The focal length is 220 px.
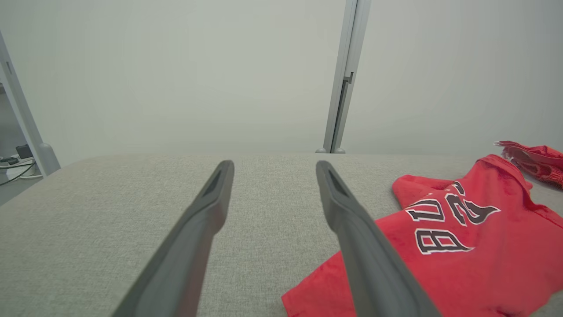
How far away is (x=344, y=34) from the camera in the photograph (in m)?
0.627

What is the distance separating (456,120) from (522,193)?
0.567 m

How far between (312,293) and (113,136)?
846 mm

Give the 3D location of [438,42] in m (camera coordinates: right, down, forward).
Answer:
(0.485, -0.336, 0.647)

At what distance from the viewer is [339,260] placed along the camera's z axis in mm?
176

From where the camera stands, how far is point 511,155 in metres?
0.468

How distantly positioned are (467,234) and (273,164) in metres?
0.295

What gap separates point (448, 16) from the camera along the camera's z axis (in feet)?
2.019

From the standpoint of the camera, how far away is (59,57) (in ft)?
1.998

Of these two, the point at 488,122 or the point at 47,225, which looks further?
the point at 488,122

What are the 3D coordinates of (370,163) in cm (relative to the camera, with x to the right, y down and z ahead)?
(18.0, 2.5, 43.3)

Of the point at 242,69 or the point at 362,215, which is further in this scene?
the point at 242,69

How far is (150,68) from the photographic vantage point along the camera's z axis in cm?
64.0

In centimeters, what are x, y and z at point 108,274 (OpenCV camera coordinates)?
(-16.8, 12.0, 20.0)

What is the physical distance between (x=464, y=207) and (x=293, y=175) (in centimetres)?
24.0

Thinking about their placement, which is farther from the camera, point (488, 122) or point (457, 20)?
point (488, 122)

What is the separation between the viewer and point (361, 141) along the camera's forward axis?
2.605 ft

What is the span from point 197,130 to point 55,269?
571 millimetres

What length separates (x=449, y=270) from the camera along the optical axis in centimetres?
18.7

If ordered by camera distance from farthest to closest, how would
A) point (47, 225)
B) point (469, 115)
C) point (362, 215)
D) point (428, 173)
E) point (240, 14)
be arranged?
point (469, 115) > point (240, 14) > point (428, 173) > point (47, 225) > point (362, 215)

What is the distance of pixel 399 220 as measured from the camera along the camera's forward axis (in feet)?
0.709

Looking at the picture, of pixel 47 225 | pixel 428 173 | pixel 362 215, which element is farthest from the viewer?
pixel 428 173

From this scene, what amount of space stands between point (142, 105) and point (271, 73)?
0.429m
